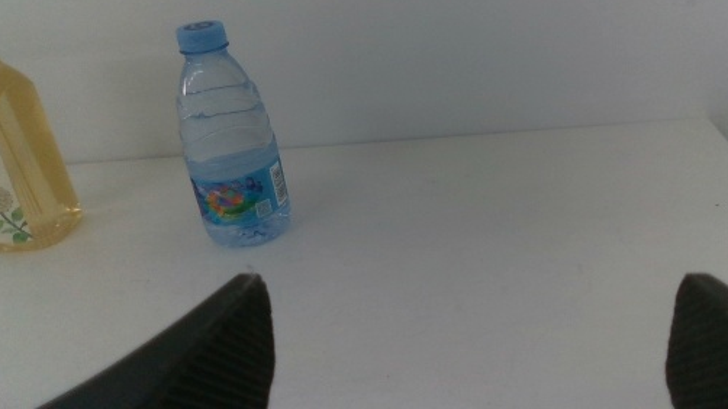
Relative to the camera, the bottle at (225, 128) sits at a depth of 18.6 inches.
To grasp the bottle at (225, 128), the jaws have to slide left.
